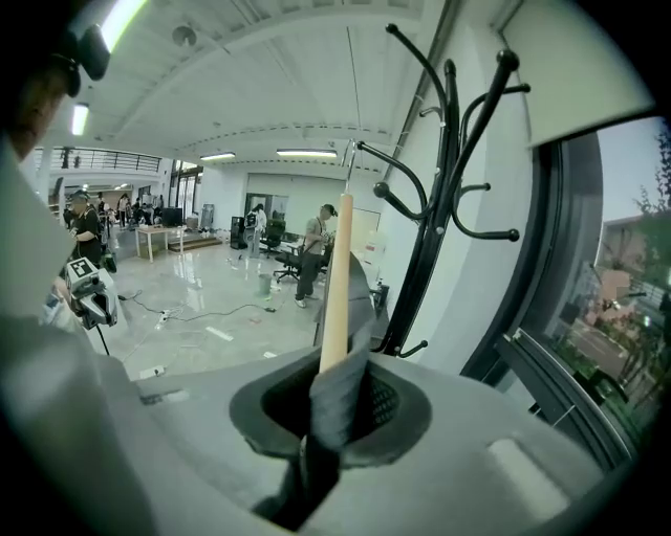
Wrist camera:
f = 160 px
When the spot at pixel 209,153 and the spot at pixel 196,237 are compared by camera distance, the farther is the spot at pixel 196,237.
When the spot at pixel 194,224 and the spot at pixel 239,322 are compared by camera distance, the farther is the spot at pixel 194,224.
When the spot at pixel 409,126 and the spot at pixel 215,203 are compared by camera distance, the farther is the spot at pixel 215,203.
The 3D distance between the spot at pixel 239,322 and the spot at pixel 215,203 comes to 4.8 metres.
In camera coordinates, the spot at pixel 362,193 has a depth of 3.8 metres.
Going straight from the spot at pixel 196,237 to the spot at pixel 209,153 covers 2.6 metres.
